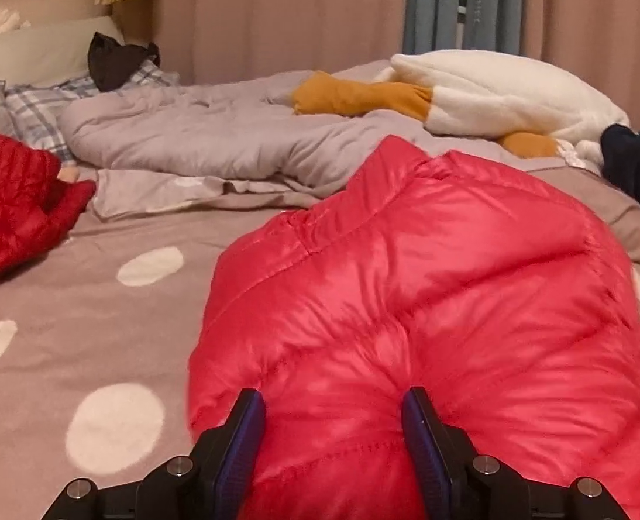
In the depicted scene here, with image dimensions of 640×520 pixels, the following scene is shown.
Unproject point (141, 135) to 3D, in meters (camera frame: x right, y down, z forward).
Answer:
(-0.331, -0.240, 0.593)

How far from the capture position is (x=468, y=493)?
0.061m

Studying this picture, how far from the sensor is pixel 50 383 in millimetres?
198

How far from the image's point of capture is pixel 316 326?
0.421 ft

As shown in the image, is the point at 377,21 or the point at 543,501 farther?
the point at 377,21

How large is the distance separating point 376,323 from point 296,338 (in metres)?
0.029

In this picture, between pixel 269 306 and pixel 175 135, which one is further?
pixel 175 135

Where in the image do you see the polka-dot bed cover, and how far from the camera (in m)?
(48, 350), 0.226 m

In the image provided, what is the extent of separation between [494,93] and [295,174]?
1.147 feet

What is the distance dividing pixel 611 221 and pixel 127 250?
22.04 inches

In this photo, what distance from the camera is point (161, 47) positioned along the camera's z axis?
3.971ft

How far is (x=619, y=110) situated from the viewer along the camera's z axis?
54.3cm

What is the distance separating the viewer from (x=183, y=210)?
1.413ft

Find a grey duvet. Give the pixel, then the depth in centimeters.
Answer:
(200,139), 55.3 centimeters

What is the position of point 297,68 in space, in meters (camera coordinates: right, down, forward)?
(-0.085, -0.680, 1.154)

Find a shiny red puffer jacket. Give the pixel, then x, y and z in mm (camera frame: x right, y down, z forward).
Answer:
(428, 326), at (39, 24, 125)

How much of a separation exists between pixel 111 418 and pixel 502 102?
24.80 inches

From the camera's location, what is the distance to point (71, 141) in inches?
24.95

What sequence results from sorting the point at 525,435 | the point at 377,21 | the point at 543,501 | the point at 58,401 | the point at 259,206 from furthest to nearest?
the point at 377,21
the point at 259,206
the point at 58,401
the point at 525,435
the point at 543,501

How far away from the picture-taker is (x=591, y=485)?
53 millimetres
